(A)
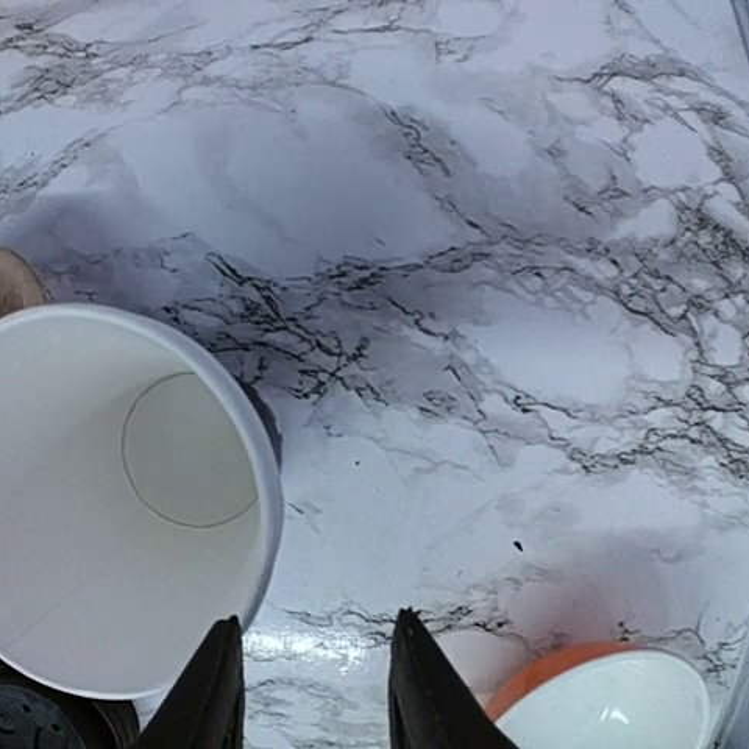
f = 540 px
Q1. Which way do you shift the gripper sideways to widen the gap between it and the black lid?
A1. Right.

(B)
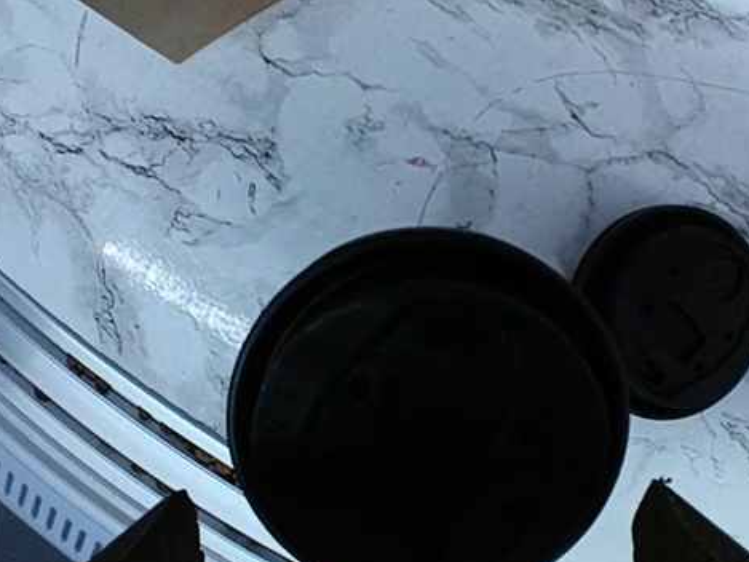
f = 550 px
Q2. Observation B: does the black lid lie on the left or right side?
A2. Right.

